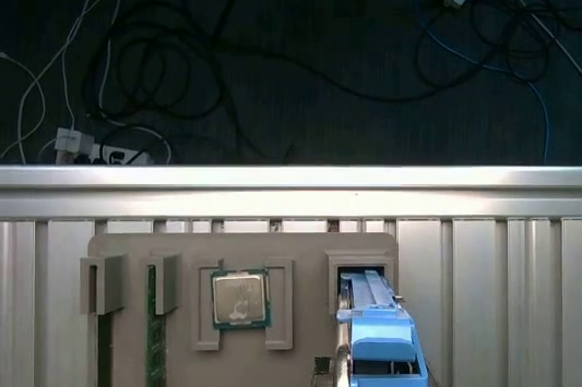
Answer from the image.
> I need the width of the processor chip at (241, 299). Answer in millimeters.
35 mm
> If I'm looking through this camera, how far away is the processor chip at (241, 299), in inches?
10.9 in
